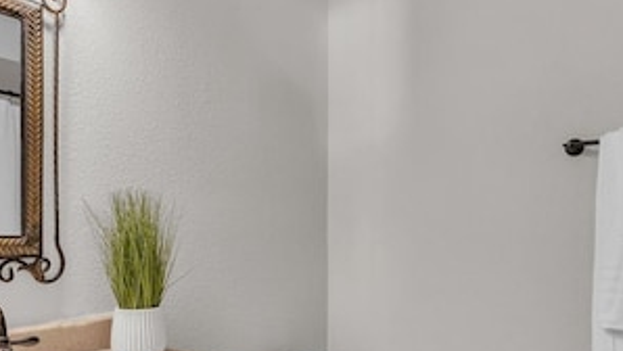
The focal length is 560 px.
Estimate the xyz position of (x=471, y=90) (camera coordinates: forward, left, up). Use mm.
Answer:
(2020, -553, 288)

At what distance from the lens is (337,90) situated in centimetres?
232

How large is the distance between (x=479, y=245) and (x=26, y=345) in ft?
4.74

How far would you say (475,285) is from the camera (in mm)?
1945

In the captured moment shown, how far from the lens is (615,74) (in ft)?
5.89

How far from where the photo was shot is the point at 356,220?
87.3 inches

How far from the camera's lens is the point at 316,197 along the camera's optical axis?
2234 millimetres

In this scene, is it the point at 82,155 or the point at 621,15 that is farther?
the point at 621,15

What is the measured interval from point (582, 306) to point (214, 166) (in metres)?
1.23

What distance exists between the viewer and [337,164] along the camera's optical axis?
90.0 inches

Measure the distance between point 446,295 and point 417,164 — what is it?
0.49 m

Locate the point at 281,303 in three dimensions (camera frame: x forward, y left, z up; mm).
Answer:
(1985, 114, -470)

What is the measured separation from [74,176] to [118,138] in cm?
17

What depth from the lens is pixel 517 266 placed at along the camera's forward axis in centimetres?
188

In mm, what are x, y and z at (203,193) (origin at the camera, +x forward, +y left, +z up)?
(1711, 337, -59)

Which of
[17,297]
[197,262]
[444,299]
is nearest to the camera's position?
[17,297]

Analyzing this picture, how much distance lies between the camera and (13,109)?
1.23m

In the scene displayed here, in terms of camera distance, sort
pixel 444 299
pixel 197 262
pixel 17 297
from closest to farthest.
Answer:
pixel 17 297
pixel 197 262
pixel 444 299

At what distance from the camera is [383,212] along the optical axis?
2.15m

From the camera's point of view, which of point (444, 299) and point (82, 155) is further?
point (444, 299)

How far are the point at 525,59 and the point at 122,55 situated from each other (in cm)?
129

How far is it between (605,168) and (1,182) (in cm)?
163

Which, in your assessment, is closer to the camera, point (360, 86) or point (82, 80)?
point (82, 80)
